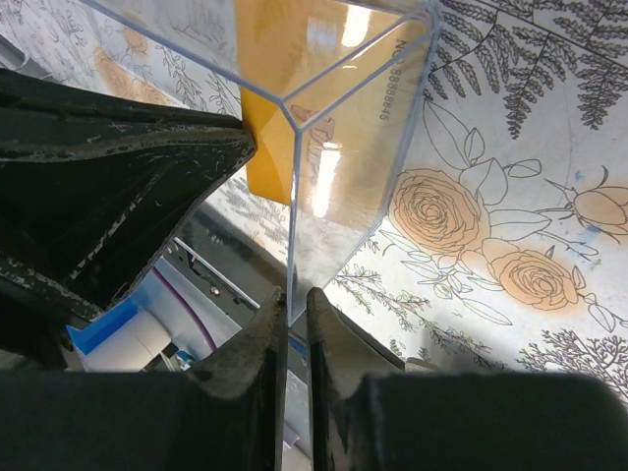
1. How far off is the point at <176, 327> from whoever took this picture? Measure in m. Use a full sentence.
From the viewpoint of this photo, the point at <176, 327> is 0.647 meters away.
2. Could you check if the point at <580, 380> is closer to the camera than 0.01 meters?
nope
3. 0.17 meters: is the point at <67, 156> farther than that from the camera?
nope
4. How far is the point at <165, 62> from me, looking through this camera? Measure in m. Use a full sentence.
Looking through the camera, the point at <165, 62> is about 0.211 meters away.
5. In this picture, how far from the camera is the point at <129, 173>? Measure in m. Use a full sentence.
Seen from the camera, the point at <129, 173> lies at a depth of 0.124 meters.
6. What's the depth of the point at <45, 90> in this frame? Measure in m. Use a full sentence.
The depth of the point at <45, 90> is 0.112 meters.
